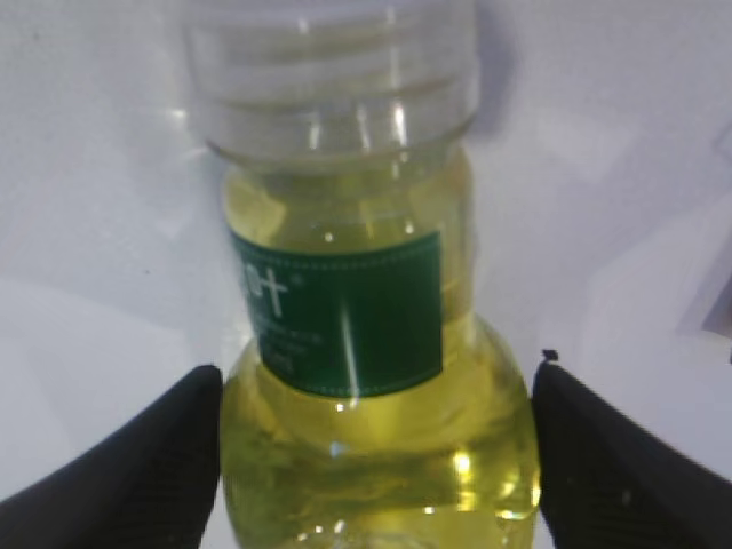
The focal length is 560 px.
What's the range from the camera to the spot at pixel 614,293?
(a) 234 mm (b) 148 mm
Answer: b
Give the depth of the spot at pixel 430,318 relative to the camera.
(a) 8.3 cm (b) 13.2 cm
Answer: a
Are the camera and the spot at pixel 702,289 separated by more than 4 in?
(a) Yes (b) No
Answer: a
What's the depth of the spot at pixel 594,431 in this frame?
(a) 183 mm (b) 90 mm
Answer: b
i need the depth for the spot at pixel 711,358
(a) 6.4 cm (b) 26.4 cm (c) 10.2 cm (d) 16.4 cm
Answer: d
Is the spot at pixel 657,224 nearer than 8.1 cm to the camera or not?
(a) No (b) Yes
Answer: a
